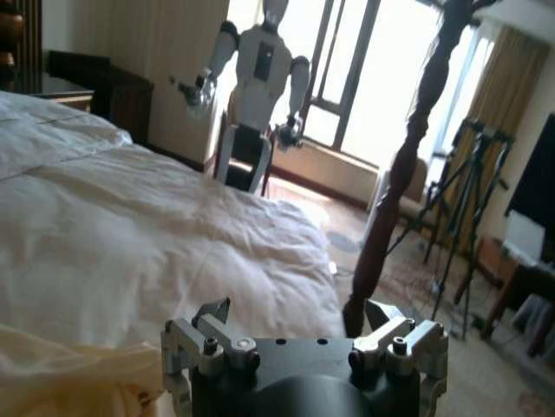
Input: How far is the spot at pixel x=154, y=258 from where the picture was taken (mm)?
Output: 752 millimetres
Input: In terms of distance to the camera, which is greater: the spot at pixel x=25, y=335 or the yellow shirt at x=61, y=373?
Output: the spot at pixel x=25, y=335
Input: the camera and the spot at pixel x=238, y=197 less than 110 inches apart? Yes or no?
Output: yes
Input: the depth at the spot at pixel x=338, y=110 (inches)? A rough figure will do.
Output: 168 inches
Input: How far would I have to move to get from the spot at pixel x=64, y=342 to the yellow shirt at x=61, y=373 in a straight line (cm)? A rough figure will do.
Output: 11 centimetres
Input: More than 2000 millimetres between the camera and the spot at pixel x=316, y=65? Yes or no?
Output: yes
